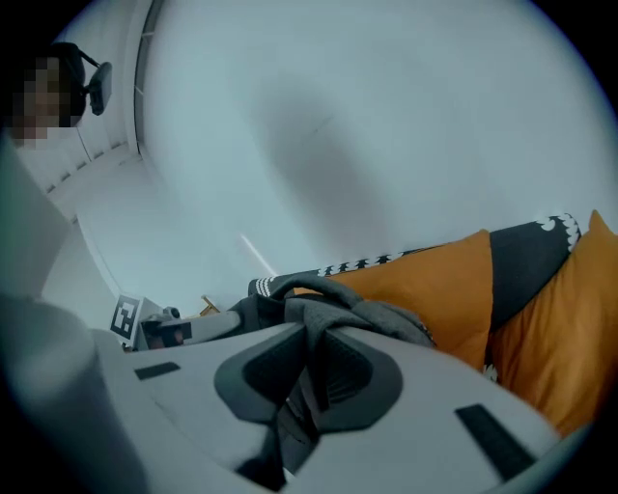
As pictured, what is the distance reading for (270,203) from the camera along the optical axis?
0.51 meters

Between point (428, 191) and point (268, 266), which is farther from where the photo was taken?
point (268, 266)

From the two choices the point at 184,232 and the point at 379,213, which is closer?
the point at 379,213

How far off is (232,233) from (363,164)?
803mm

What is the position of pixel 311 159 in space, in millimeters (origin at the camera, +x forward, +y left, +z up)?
(341, -3, 229)

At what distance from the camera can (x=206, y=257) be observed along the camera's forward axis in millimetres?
1422

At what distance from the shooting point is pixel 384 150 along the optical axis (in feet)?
0.81

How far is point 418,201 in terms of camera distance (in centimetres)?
26.9

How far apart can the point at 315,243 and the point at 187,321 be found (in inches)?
16.91

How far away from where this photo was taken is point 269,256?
2.431 ft

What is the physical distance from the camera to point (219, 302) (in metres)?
1.48

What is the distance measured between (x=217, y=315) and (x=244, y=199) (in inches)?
21.21

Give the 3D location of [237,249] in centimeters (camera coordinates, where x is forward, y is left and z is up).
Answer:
(90.7, 48.6, -0.8)

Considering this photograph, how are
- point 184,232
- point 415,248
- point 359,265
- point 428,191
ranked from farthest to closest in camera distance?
point 184,232 → point 359,265 → point 415,248 → point 428,191

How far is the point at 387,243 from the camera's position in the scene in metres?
0.37

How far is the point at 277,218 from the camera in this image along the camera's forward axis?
0.54m

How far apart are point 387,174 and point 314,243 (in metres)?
0.32

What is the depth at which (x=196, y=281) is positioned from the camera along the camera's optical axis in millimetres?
1354

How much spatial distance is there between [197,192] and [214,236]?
36.4cm

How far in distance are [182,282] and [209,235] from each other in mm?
722

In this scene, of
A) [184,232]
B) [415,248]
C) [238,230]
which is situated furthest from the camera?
[184,232]

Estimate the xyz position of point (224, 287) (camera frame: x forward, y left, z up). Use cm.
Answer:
(155.2, 101.5, -46.0)

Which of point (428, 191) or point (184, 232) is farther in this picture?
point (184, 232)
